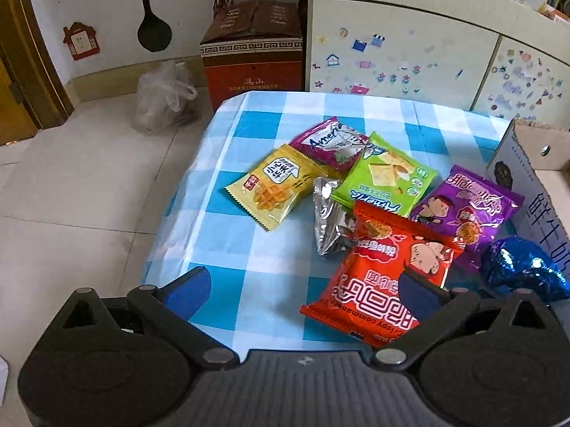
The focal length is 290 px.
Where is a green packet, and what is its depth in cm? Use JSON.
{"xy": [387, 179], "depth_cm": 23.3}
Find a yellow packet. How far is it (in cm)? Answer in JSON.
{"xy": [269, 191], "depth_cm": 27.7}
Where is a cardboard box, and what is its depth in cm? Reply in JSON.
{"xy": [252, 48], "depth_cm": 50.1}
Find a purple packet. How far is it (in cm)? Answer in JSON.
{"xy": [468, 207], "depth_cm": 23.5}
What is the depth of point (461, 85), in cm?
36.2
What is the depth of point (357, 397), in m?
0.047
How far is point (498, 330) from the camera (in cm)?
6.1
